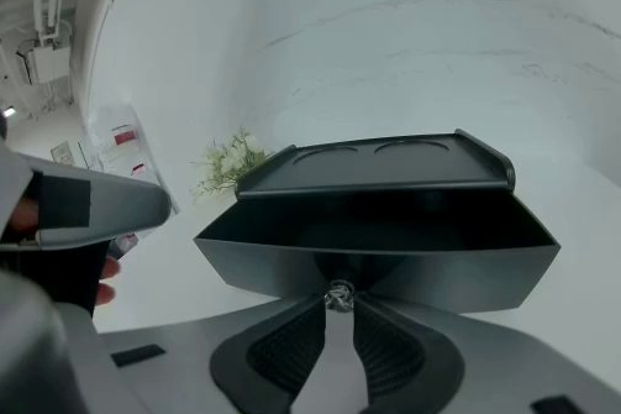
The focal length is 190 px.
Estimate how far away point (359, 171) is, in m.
0.156
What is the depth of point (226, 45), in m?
0.360
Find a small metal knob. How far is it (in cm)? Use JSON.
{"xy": [338, 297], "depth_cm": 8.8}
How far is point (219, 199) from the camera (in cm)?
36.1
